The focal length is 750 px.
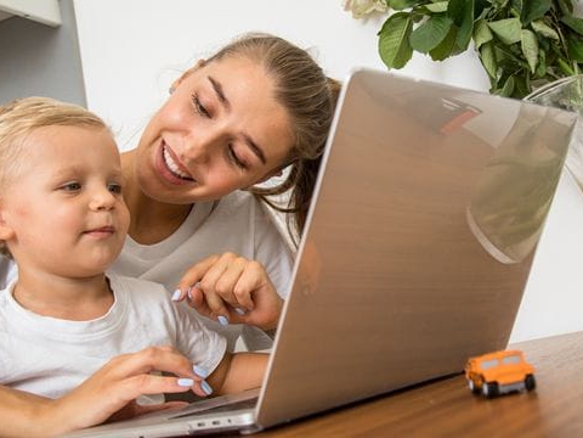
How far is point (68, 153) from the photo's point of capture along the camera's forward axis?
2.90 ft

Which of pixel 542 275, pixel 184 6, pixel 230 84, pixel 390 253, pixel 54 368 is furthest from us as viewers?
pixel 184 6

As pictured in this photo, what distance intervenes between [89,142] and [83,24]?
1.09 meters

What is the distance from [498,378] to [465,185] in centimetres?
15

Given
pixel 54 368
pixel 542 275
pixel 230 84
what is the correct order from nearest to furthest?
pixel 54 368, pixel 230 84, pixel 542 275

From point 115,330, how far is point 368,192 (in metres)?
0.50

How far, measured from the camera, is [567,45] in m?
1.14

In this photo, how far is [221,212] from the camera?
1302 mm

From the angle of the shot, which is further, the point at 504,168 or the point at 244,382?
the point at 244,382

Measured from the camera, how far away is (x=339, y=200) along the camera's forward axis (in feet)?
1.49

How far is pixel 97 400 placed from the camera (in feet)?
2.04

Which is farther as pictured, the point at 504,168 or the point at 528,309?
the point at 528,309

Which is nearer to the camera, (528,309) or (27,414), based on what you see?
(27,414)

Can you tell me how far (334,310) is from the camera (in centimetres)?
49

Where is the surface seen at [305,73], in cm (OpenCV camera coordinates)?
(2, -23, 117)

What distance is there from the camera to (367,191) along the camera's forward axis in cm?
47

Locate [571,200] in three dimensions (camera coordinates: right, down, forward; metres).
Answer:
(0.48, -0.03, 1.28)

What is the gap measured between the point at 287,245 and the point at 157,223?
247 millimetres

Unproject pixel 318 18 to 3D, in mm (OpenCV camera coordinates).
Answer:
(55, -405, 1510)

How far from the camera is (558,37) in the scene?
1118 millimetres

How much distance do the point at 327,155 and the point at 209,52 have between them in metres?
1.23

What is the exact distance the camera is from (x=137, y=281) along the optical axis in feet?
3.25

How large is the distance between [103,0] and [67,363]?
49.4 inches
